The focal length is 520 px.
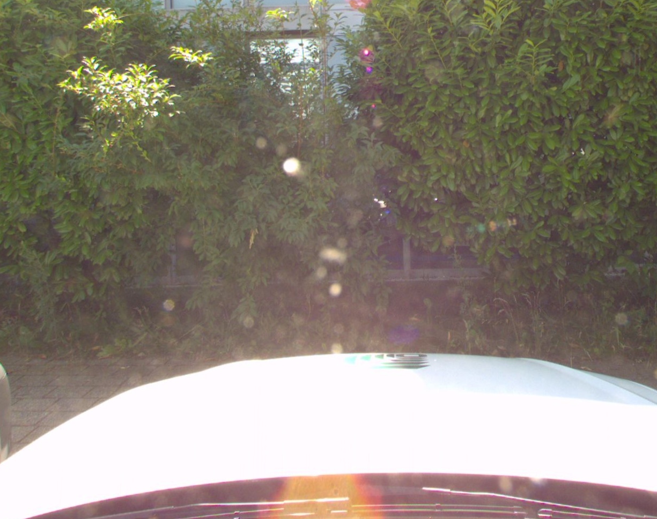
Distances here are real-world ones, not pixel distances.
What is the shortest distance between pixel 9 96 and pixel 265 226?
236cm

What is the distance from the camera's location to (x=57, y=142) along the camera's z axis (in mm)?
4024

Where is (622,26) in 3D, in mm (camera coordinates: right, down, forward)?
(2033, -1560, 3189)

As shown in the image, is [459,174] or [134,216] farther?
[134,216]

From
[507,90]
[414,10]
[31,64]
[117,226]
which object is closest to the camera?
[507,90]

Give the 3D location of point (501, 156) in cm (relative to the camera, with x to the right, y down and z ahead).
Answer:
(126, -72, 361)

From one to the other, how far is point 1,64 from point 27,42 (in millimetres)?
247

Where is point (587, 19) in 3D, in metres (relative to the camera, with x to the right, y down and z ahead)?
(1.83, -1.65, 3.30)

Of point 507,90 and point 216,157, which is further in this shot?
point 216,157

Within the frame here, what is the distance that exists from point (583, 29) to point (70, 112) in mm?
3784

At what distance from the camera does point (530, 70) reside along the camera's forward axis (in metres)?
3.56

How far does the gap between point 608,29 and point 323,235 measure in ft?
8.14

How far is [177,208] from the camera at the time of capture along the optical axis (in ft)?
15.1

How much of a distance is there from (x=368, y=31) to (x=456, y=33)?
1.01 metres

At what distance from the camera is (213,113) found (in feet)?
13.2

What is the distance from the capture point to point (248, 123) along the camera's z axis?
412 centimetres

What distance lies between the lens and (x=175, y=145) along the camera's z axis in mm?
3408

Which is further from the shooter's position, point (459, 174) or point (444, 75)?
point (459, 174)

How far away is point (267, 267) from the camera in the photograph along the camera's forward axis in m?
4.24

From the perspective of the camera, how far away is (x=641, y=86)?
3447mm

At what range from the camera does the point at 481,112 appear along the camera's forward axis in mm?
3592

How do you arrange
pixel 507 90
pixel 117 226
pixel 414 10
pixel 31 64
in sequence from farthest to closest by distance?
pixel 117 226 > pixel 31 64 > pixel 414 10 > pixel 507 90

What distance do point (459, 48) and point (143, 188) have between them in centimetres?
254
